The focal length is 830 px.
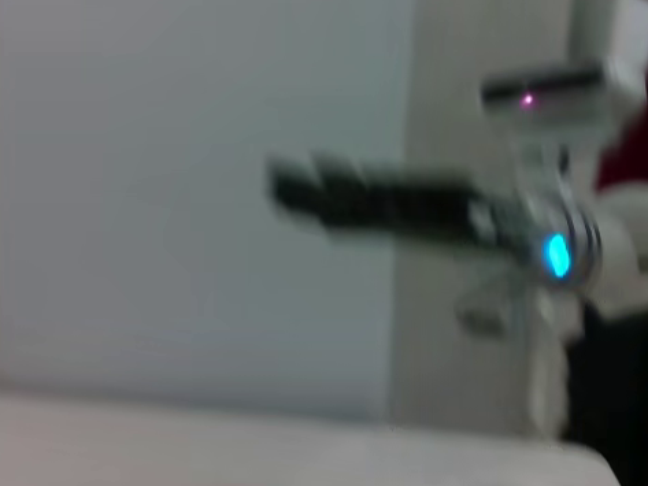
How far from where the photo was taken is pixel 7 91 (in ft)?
2.586

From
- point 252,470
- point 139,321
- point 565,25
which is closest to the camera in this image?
point 252,470

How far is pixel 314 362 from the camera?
2.691ft

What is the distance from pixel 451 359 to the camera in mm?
1761

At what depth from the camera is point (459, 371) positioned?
1759 mm

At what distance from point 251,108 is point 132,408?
312 mm

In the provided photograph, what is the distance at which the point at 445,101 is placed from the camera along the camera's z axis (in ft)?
5.748

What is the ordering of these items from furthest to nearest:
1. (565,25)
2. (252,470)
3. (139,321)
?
(565,25) > (139,321) > (252,470)

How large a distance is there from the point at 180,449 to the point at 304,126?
307 millimetres

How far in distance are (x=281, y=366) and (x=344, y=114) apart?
0.836 feet

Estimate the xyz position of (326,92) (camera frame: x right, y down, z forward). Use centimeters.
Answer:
(0.2, -13.8, 76.0)

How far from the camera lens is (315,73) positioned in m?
0.756

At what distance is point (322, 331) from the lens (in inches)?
31.96

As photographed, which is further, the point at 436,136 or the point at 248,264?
the point at 436,136

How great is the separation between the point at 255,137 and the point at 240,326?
18.7 centimetres

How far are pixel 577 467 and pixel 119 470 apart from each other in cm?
40.6

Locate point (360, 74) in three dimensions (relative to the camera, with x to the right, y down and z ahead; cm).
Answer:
(3.4, -15.4, 75.8)

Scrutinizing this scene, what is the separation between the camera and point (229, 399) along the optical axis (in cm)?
84.2

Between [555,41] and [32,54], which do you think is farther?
[555,41]

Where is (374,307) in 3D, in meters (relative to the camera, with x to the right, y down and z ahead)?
(0.049, 0.062, 0.802)

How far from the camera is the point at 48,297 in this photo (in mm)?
835

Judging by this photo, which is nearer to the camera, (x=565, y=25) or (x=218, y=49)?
(x=218, y=49)

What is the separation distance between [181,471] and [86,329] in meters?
0.206
